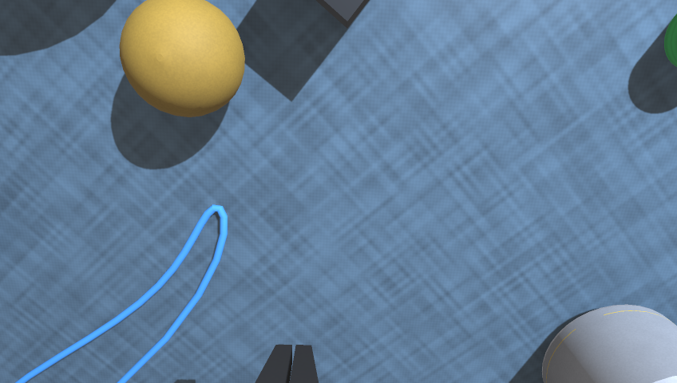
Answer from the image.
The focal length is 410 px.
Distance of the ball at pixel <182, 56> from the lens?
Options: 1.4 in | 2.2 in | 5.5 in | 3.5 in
5.5 in
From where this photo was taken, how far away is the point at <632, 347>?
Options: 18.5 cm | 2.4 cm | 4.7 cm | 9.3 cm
18.5 cm
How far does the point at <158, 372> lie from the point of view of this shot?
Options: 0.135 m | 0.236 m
0.236 m
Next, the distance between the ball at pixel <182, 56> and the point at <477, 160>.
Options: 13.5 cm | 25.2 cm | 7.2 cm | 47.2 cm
13.5 cm
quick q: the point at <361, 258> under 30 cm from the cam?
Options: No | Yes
Yes
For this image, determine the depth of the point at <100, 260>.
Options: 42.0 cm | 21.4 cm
21.4 cm
